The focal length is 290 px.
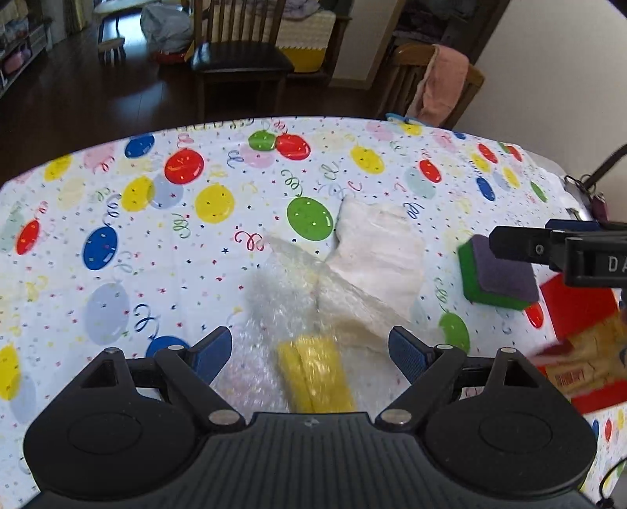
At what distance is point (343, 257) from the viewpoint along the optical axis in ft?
0.89

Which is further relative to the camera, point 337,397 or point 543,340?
point 543,340

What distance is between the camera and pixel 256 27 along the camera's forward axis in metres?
1.15

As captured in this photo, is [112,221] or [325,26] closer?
[112,221]

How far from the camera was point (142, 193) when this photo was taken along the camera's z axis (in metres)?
0.26

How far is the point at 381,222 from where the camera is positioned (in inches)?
11.94

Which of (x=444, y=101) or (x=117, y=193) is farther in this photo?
(x=444, y=101)

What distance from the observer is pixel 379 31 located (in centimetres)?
150.7

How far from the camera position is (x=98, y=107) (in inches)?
52.75

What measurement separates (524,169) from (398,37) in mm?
2941

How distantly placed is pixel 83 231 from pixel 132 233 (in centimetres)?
5.9

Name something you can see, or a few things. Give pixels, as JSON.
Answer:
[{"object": "red packet", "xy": [580, 345]}]

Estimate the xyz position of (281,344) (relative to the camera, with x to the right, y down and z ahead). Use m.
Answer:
(-0.022, 0.062, 0.210)

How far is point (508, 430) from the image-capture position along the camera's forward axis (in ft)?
0.15

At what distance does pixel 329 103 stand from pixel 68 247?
71.39 inches

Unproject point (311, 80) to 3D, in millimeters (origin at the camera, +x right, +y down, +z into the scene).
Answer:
(2, -1247, 1764)

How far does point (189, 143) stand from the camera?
11.87 inches

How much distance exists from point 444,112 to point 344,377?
1039 mm
